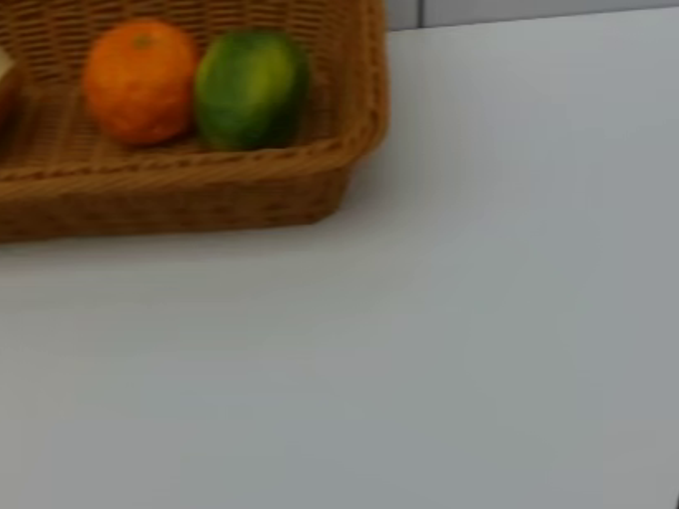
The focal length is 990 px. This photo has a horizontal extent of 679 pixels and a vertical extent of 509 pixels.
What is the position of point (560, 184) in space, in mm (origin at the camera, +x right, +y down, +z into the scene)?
(124, -39, 570)

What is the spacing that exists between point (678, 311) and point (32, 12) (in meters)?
0.436

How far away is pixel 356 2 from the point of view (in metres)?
0.609

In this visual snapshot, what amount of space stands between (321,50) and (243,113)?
12.6cm

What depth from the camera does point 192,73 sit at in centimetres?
58.3

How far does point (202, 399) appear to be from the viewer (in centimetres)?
47.5

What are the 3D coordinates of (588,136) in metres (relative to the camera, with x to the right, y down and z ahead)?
(0.145, -0.069, 0.598)

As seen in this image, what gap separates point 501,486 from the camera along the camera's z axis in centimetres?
43.1

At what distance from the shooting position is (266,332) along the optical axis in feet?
1.650

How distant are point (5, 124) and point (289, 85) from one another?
0.201 metres

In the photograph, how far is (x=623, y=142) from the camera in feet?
1.938

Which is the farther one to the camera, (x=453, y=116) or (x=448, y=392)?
(x=453, y=116)

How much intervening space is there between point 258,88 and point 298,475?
219 millimetres

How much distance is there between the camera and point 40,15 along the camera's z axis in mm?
650

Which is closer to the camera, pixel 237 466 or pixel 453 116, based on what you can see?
pixel 237 466

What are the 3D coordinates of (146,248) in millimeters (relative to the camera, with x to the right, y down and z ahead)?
(-108, -3, 553)

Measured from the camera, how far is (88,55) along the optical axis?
0.592 meters

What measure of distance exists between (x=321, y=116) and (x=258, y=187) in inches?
4.55

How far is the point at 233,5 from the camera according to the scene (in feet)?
2.114

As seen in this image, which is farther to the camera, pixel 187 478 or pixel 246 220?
pixel 246 220

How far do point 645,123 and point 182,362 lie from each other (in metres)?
0.309
